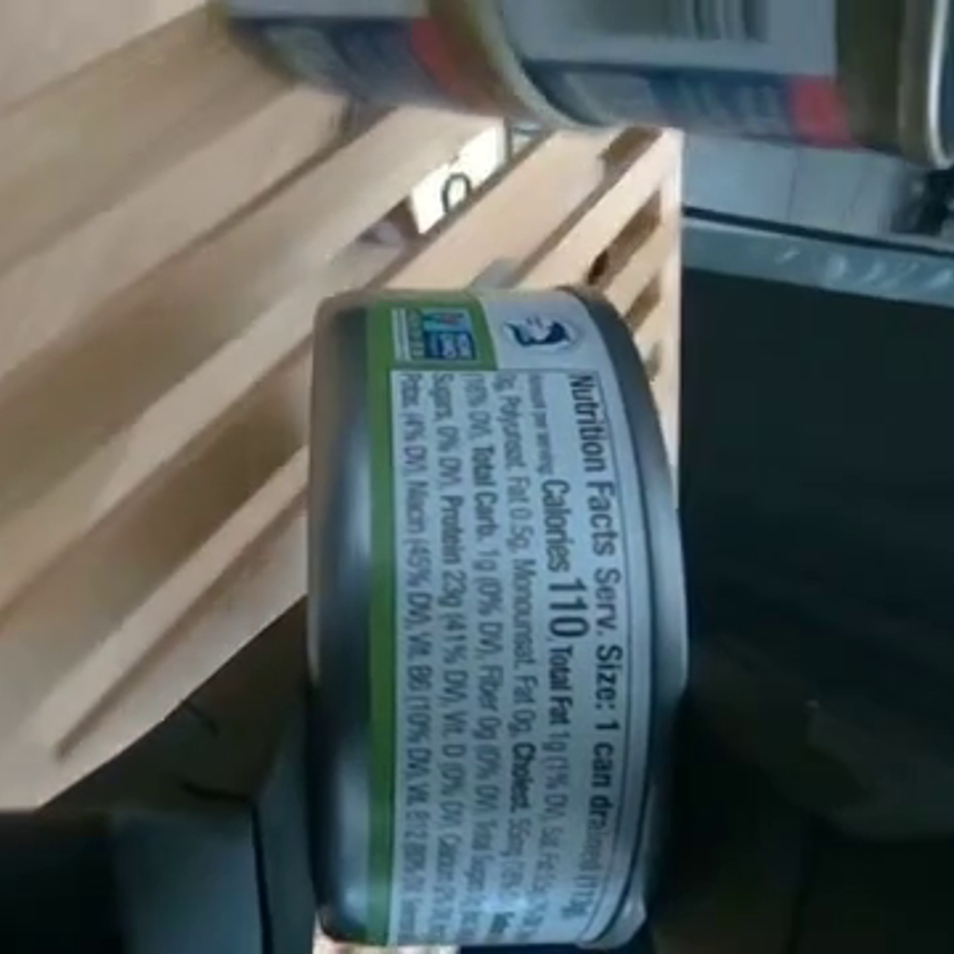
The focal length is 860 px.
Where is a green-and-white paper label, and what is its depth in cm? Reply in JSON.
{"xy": [496, 624], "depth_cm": 7.5}
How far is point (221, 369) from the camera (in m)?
0.14
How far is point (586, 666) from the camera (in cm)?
7.4
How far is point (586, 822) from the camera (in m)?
0.07
